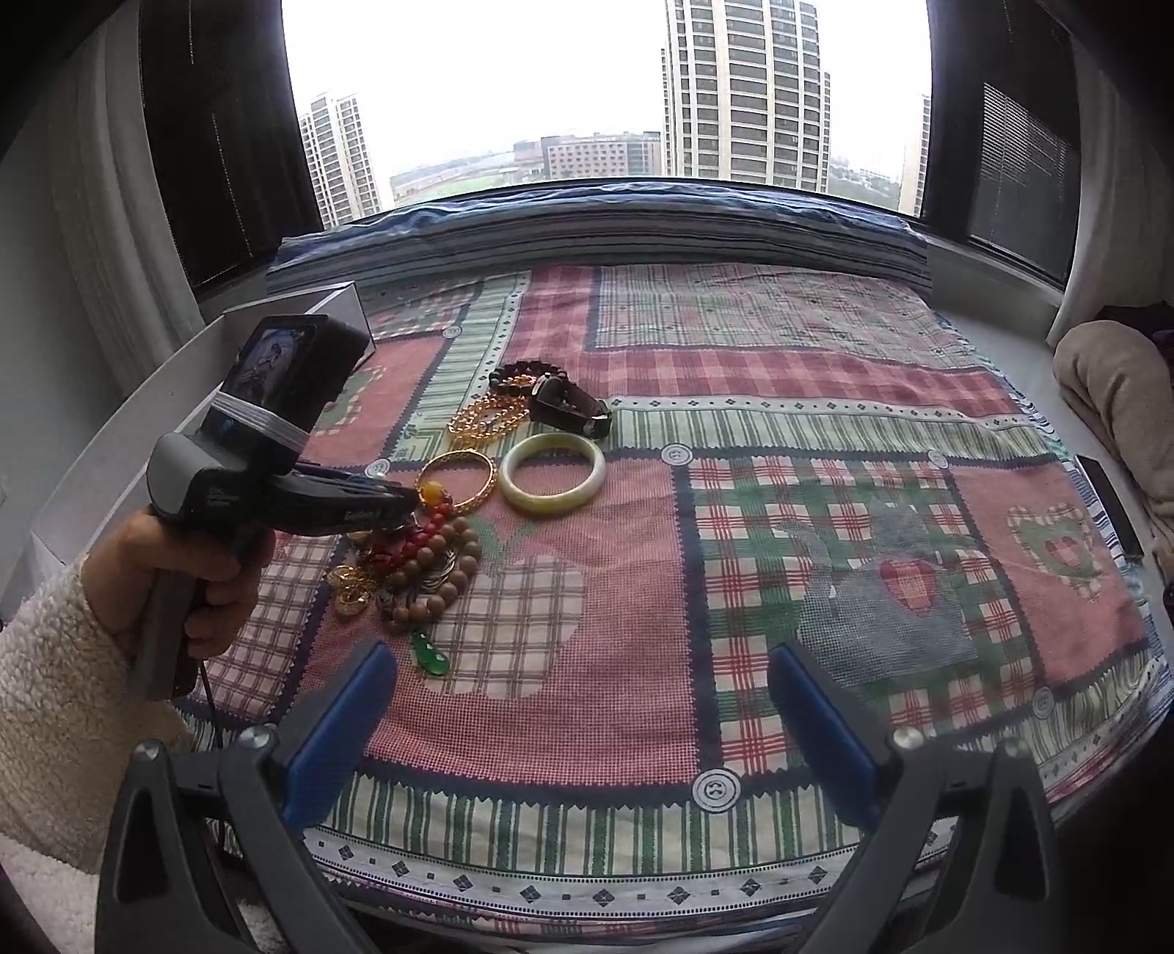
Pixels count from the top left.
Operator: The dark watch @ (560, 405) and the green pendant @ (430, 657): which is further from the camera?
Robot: the dark watch
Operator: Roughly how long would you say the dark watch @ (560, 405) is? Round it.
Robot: 3 inches
